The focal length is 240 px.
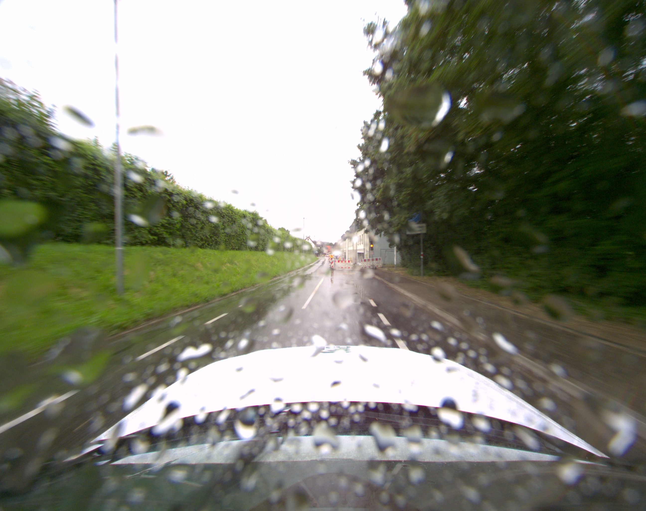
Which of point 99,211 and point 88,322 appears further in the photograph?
point 99,211

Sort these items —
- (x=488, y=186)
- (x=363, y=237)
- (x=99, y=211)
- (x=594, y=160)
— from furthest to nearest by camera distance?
(x=363, y=237) > (x=99, y=211) > (x=488, y=186) > (x=594, y=160)

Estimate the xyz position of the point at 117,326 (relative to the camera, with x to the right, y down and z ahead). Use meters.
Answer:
(-4.46, 1.52, 5.12)

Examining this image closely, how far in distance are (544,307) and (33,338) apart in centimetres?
1020

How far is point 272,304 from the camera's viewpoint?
7.86 metres

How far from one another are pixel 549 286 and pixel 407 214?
6535 millimetres

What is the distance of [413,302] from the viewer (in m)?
7.44

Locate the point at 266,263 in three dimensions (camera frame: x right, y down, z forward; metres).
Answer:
(-5.24, 0.80, 20.72)

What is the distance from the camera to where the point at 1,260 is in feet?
16.0

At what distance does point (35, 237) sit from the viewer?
7095mm

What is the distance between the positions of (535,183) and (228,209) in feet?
61.5

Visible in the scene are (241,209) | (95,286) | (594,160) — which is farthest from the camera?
(241,209)

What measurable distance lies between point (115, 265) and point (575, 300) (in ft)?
38.8

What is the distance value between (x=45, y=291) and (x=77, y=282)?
71 cm

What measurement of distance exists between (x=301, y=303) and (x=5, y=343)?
5.80 m

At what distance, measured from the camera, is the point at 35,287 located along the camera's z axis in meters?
4.91

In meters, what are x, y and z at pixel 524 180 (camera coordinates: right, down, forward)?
(4.64, -1.70, 5.68)

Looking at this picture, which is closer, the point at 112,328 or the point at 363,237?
the point at 112,328

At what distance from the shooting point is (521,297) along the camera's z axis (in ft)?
22.7

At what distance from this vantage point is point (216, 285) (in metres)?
10.00

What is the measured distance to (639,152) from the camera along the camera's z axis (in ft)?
14.4

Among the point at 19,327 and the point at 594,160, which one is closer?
the point at 19,327

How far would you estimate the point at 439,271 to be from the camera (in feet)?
45.5
